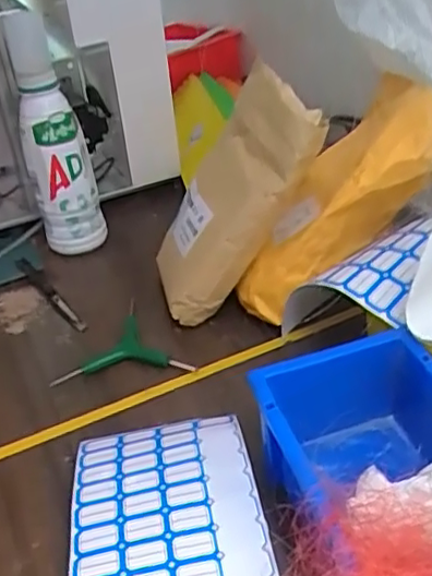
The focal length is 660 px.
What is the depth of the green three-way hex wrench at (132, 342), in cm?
60.8
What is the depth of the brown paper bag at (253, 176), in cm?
59.3
